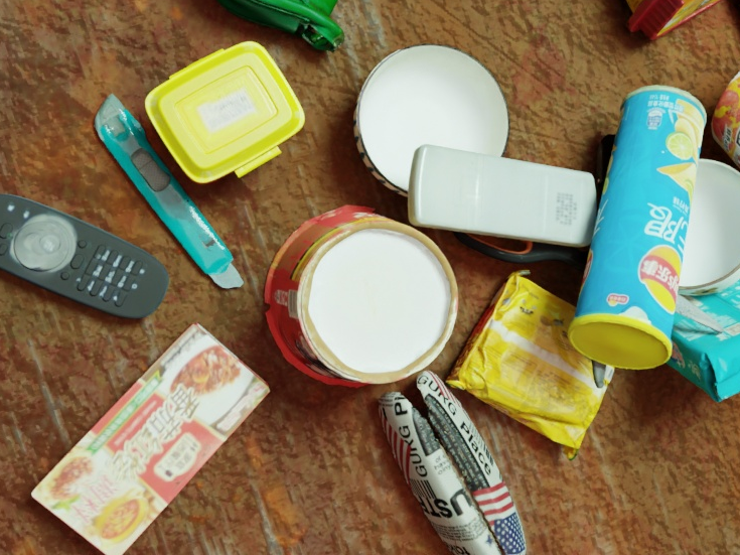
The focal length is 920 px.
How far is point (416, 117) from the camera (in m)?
0.672
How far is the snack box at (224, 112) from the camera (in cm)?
65.4
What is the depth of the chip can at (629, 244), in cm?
68.2
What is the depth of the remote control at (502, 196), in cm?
67.5
